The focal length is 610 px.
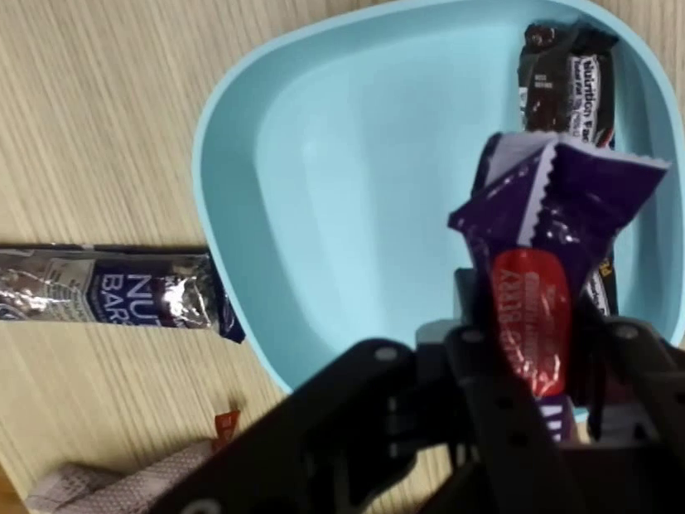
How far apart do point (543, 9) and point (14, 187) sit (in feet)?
0.855

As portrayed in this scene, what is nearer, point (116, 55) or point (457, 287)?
point (457, 287)

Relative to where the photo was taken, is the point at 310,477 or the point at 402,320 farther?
the point at 402,320

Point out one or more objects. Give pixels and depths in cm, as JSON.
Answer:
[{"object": "dark brown wrapped bar", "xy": [561, 92], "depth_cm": 20.4}]

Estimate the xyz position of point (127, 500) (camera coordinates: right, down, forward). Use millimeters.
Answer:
(-117, 134, 351)

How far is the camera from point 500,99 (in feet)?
0.781

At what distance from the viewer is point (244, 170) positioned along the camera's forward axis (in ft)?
0.894

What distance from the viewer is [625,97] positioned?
21.8cm

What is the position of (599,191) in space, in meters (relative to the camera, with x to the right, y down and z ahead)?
(0.062, -0.016, 0.141)

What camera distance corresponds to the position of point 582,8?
19.9 cm

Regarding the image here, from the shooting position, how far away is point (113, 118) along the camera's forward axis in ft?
0.939

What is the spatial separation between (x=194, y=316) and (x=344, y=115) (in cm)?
12.2

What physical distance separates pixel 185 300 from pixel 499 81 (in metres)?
0.176

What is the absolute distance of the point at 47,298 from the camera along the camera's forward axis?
318mm

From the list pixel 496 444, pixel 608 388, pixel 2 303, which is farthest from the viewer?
pixel 2 303

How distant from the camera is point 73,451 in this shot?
1.292 feet

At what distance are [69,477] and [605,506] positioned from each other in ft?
1.220

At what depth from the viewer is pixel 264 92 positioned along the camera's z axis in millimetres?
257
